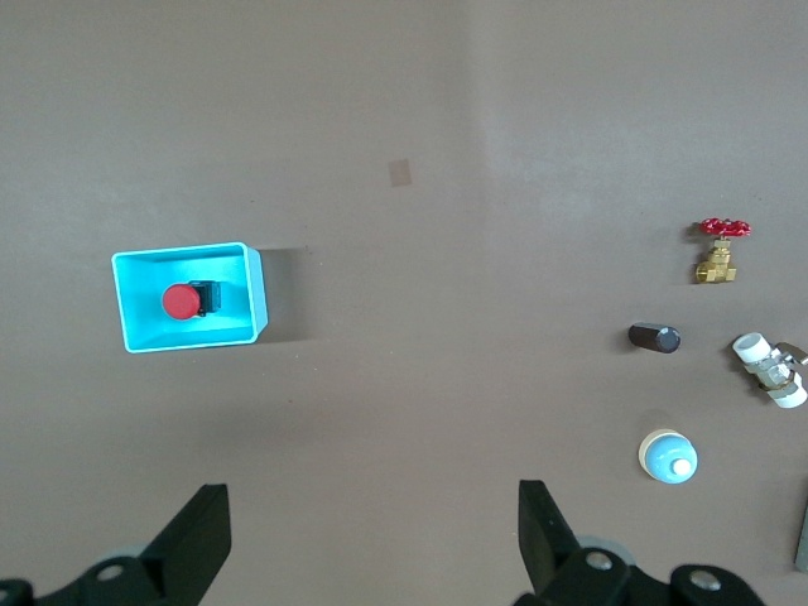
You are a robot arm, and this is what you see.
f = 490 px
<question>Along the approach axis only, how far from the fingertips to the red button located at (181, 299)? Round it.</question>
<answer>Looks like 35 centimeters.</answer>
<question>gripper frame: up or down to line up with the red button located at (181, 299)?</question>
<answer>The gripper should go up.</answer>
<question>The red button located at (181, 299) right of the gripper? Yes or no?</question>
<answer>No</answer>
